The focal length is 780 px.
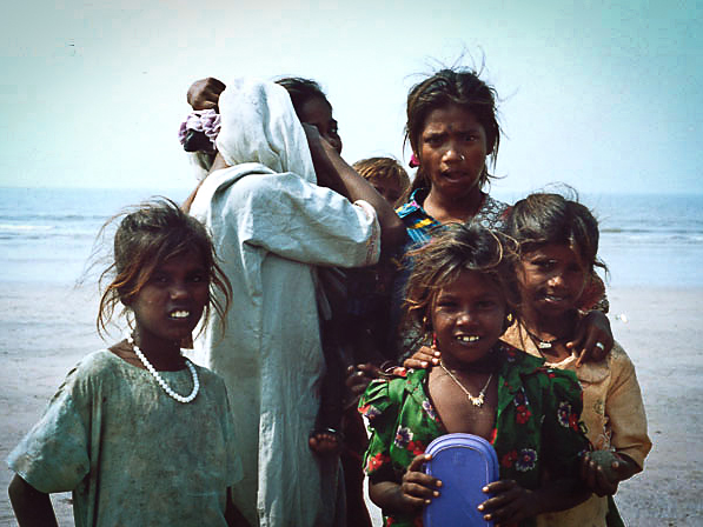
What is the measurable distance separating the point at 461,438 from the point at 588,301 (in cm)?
102

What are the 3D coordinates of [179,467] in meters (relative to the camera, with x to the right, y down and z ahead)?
(-0.50, 0.60, 2.27)

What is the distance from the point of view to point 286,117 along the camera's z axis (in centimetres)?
270

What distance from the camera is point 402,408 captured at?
2387mm

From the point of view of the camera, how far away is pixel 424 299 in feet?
8.27

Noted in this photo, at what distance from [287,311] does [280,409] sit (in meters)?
0.33

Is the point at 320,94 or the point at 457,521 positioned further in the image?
the point at 320,94

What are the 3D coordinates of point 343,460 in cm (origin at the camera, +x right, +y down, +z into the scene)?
(-4, 85, 335)

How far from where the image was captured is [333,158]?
287 centimetres

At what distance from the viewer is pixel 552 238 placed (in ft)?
9.00

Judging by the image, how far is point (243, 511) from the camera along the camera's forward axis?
2.70 meters

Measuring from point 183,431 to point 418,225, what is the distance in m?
1.25

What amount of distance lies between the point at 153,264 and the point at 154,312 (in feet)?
0.47

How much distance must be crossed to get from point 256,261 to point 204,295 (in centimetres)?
27

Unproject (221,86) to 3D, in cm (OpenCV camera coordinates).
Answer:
(-49, -67, 292)

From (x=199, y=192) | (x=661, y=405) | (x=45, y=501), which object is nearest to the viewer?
(x=45, y=501)

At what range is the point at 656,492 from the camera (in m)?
4.61

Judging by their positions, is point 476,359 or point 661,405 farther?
point 661,405

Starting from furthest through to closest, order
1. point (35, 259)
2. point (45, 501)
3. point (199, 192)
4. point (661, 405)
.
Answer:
point (35, 259)
point (661, 405)
point (199, 192)
point (45, 501)

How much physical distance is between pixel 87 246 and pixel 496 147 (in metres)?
22.9

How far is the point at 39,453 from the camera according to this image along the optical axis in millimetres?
2066

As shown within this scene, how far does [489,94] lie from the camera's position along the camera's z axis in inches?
123

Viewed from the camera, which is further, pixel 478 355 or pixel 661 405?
pixel 661 405
